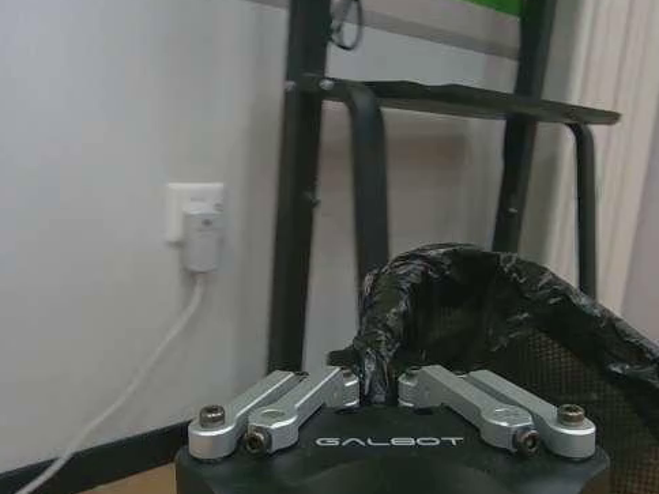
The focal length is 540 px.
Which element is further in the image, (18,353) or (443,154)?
(443,154)

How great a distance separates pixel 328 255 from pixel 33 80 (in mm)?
505

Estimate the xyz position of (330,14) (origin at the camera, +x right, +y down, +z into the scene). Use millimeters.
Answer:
(1, -288, 656)

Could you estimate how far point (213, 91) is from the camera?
743mm

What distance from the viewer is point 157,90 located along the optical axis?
698 mm

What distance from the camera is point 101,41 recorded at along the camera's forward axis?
0.65 meters

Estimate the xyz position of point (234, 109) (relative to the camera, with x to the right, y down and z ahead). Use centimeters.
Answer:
(-13.5, -19.7, 76.8)

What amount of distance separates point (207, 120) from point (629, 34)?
0.90 metres

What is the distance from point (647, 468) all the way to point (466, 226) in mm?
898

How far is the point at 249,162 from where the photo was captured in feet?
2.63

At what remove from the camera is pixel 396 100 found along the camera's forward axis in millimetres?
609

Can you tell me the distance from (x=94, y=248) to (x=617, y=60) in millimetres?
1044

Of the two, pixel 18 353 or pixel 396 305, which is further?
pixel 18 353

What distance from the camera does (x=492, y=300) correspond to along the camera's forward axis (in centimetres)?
28.1

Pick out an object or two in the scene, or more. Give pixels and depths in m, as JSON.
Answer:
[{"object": "bin", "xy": [548, 354], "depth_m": 0.286}]

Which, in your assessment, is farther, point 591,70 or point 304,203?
point 591,70

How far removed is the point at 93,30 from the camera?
63.8cm

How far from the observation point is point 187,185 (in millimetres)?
749
